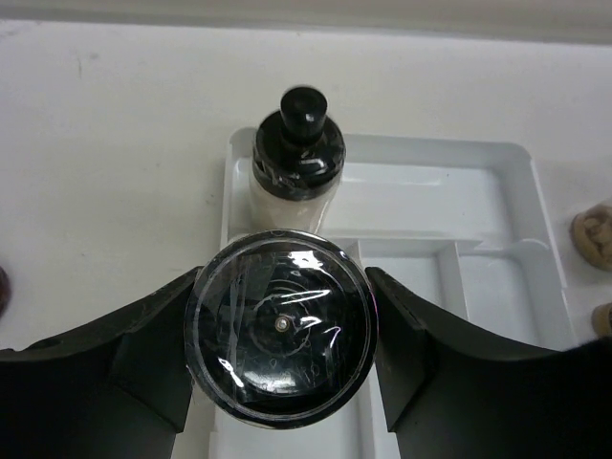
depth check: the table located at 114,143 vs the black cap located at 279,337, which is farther the table
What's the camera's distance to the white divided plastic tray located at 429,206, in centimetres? approx. 35 cm
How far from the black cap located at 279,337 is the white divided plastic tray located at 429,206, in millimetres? approx. 270 mm
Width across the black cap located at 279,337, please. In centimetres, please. approx. 6 cm
